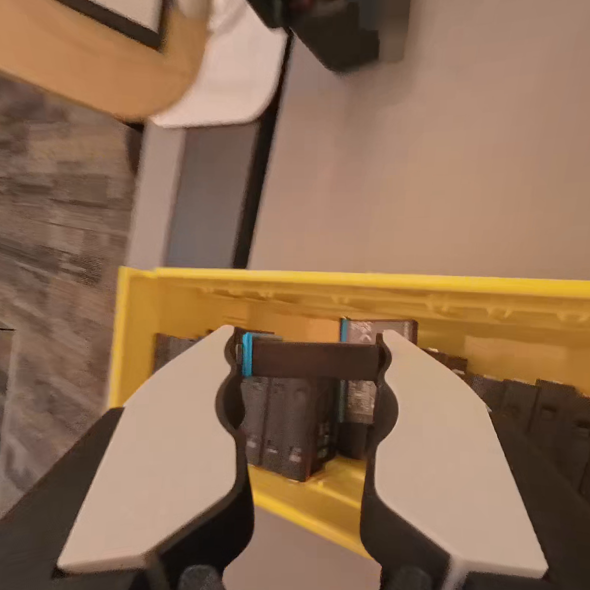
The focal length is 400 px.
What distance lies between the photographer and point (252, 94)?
1.162 ft

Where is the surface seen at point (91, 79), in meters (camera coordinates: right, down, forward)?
(-0.103, -0.105, 0.232)

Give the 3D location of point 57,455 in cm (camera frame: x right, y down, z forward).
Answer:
(-121.0, 83.8, 199.0)

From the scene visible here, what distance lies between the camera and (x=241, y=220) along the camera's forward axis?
0.352 metres

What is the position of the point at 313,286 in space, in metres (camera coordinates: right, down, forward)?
(0.009, -0.001, 0.178)

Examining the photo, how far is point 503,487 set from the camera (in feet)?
0.221

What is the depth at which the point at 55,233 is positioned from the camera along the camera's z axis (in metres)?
2.223

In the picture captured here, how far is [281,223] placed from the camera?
323mm

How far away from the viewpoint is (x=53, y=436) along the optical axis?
6.664ft

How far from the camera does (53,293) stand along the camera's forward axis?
217.7 cm

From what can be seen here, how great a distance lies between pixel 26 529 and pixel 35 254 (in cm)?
269.6

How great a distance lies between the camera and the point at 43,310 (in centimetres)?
223.5

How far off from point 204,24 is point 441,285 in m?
0.209

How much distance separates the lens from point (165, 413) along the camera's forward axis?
87mm

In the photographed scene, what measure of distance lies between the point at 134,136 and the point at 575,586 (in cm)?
202.5
